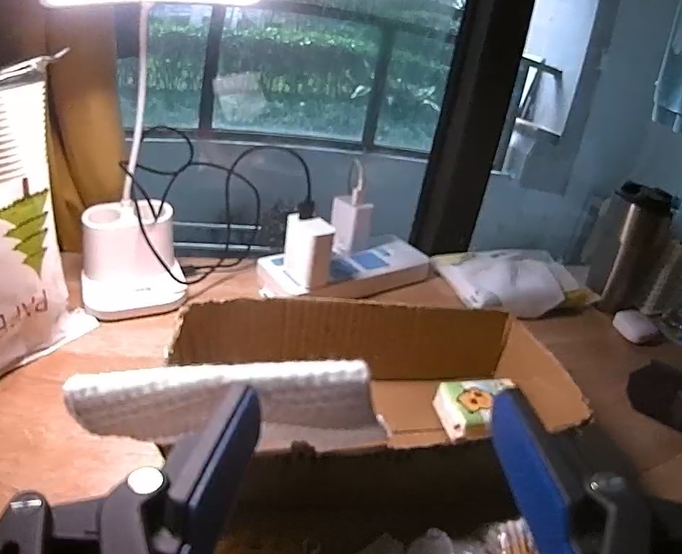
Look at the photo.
What's the camera's distance to the lit desk lamp? (in millimetres) Leave out the unit.
=> 383
Where along the depth axis is the open cardboard box at pixel <347, 335>, counting from the camera? (in millimetres) Leave out the unit.
=> 327
From the camera, how far is pixel <185, 310>? (in millimetres) Leave out the unit.
=> 282
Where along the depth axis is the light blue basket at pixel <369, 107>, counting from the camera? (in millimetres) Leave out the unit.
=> no light blue basket in this image
